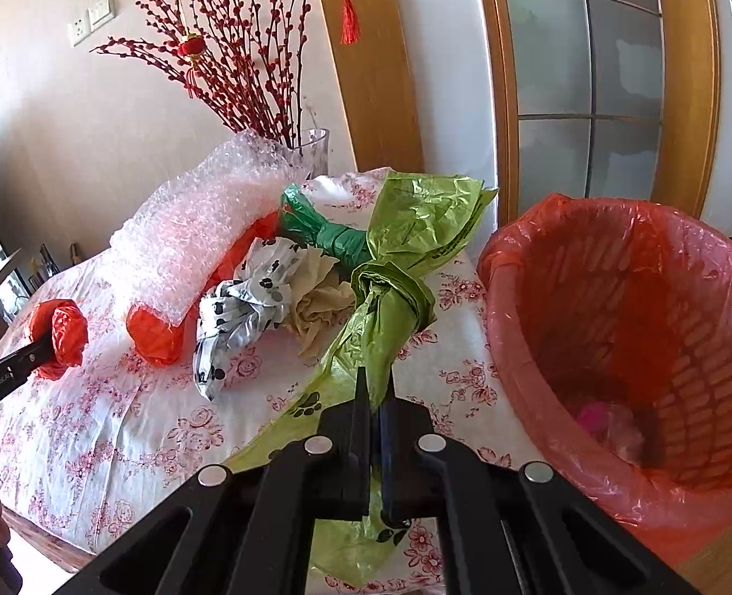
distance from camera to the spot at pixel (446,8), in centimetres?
approximately 54.6 cm

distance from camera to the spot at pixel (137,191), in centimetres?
approximately 78.1 cm

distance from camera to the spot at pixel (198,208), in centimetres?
approximately 23.7 cm

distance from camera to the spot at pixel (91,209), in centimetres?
approximately 79.0 cm

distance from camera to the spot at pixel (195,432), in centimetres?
approximately 17.2 cm

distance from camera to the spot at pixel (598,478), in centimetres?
approximately 10.4 cm

